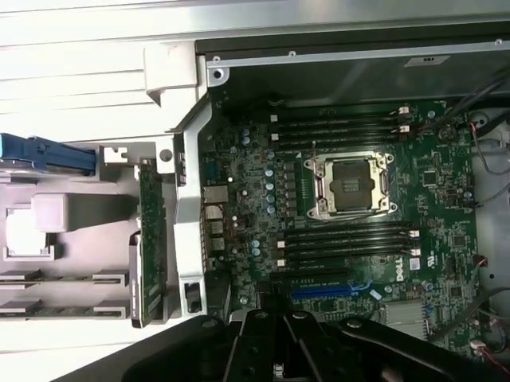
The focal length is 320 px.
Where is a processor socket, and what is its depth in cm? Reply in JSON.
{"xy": [351, 183], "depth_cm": 35.4}
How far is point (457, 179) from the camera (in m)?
0.359
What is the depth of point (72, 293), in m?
0.364
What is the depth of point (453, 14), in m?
0.365
